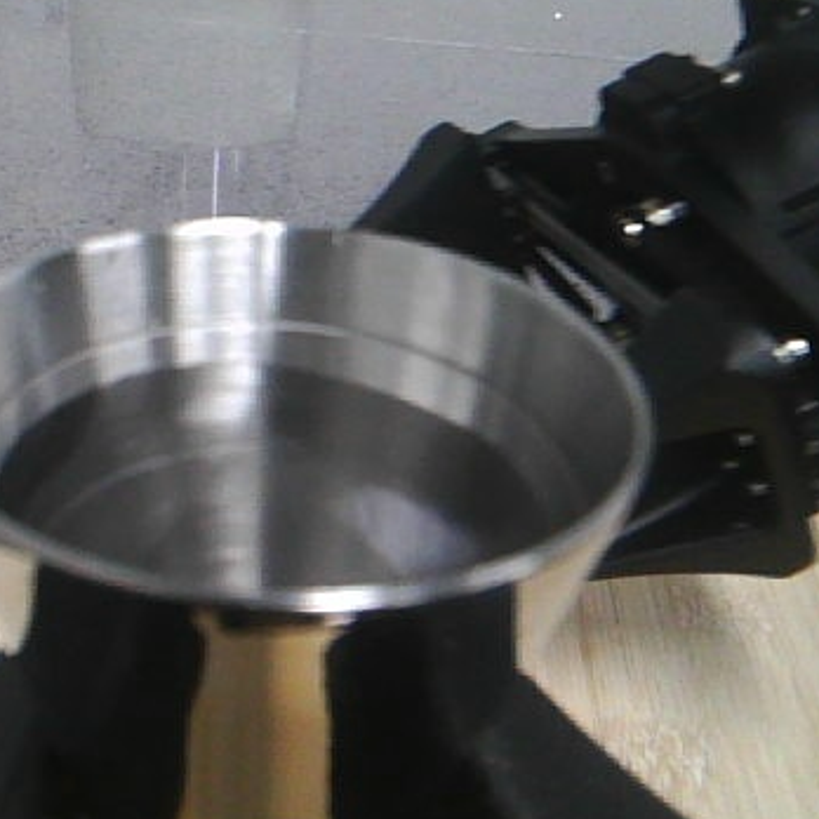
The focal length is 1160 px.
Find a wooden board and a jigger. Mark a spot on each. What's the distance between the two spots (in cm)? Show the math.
Wooden board: at (817, 714), depth ≈ 23.5 cm
Jigger: at (288, 478), depth ≈ 9.8 cm
Difference in the image plane ≈ 12.9 cm
Depth difference = 23.5 − 9.8 = 13.7 cm
Distance = √(difference in the image plane² + depth difference²) = √(12.9² + 13.7²) = 18.8 cm
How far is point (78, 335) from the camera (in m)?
0.096
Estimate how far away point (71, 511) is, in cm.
9.6
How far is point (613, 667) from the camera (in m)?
0.243
